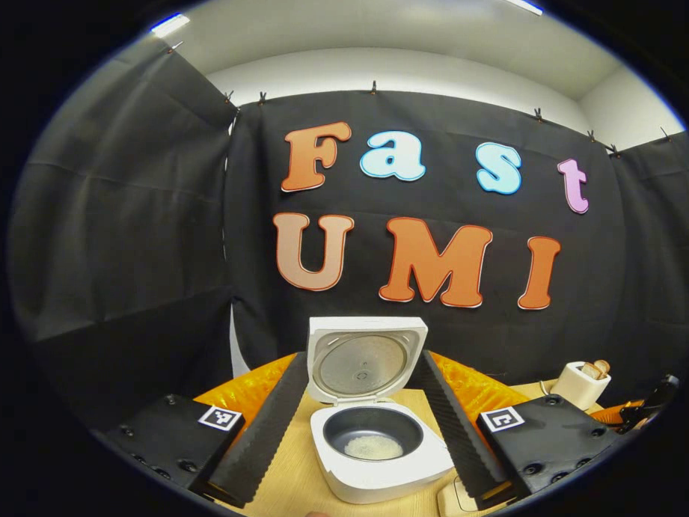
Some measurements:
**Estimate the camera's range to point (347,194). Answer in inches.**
31.7in

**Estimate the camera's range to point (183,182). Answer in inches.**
26.0in

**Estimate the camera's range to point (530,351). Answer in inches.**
26.0in

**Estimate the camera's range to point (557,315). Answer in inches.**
24.9in

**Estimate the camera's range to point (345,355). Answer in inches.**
16.1in

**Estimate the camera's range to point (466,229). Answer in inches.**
28.0in

